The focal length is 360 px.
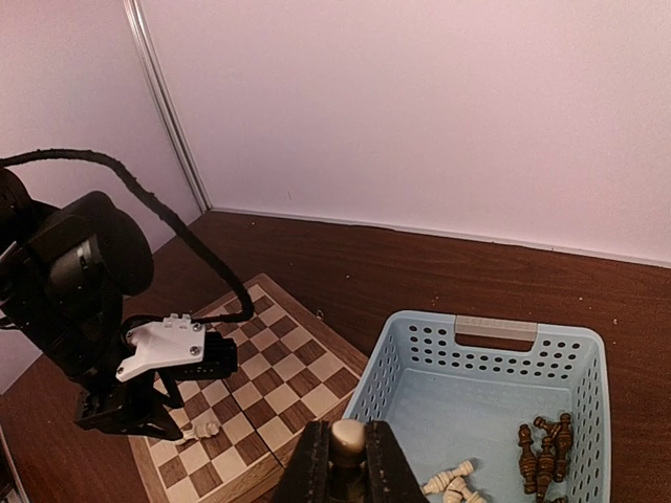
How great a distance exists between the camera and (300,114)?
24.05 inches

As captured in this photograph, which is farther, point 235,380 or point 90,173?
point 90,173

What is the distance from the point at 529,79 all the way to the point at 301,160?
436mm

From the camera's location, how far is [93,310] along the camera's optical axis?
18.3cm

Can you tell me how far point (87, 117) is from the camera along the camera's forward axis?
0.606m

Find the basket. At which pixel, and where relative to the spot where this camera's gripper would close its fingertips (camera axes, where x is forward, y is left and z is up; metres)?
(493,327), offset (0.208, -0.138, -0.018)

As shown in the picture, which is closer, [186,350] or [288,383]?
[186,350]

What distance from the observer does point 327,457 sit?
0.072 meters

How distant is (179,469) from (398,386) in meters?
0.252

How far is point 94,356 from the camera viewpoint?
0.688ft

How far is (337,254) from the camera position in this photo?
1.963 ft

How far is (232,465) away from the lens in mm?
292

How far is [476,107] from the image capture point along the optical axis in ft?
1.490

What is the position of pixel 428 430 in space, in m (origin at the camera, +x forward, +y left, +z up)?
(0.310, -0.086, -0.178)

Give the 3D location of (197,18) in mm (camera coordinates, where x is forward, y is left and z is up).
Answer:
(579, 291, 469)

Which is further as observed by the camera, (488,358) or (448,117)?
(448,117)

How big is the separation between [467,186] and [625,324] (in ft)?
1.036

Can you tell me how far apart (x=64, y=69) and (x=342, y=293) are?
2.410 feet
